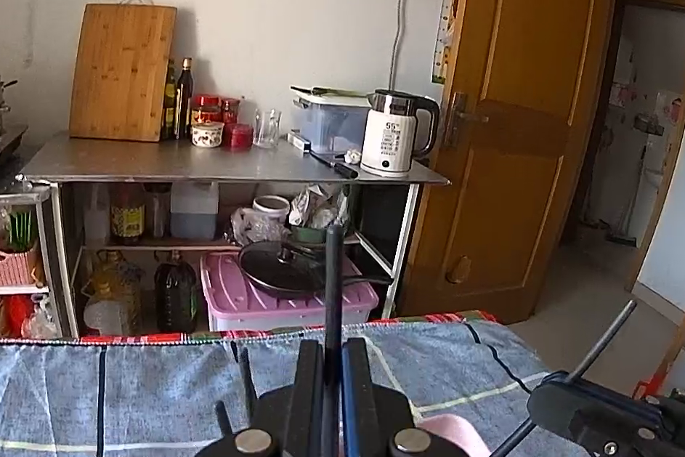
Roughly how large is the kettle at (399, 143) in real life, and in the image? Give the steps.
Real size ≈ 23.6 cm
Edges: (396, 175), (405, 93)
Size in the image = sqrt((405 - 396)^2 + (175 - 93)^2) = 82 px
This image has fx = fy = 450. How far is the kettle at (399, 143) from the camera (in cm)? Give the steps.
Distance from the camera = focal length * real size / size in the image = 450 * 23.6 / 82 = 129.5 cm
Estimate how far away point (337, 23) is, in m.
1.469
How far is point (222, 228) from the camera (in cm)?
151.3
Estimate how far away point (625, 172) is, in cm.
326.4
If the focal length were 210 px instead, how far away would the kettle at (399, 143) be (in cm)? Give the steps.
Distance from the camera = focal length * real size / size in the image = 210 * 23.6 / 82 = 60.4 cm
